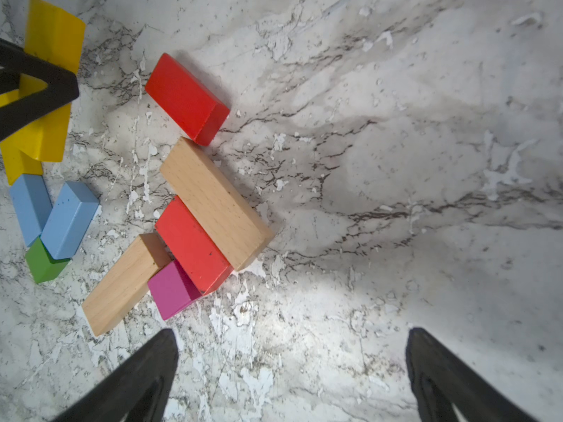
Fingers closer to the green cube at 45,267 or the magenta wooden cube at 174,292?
Between the magenta wooden cube at 174,292 and the green cube at 45,267, the closer to the fingers is the magenta wooden cube.
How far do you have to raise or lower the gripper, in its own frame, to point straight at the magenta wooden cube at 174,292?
The gripper's vertical error to the magenta wooden cube at 174,292, expressed in its own frame, is 3.3 cm down.
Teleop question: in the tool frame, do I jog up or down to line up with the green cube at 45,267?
In the end effector's frame, pointing straight at the green cube at 45,267 requires the gripper to move down.
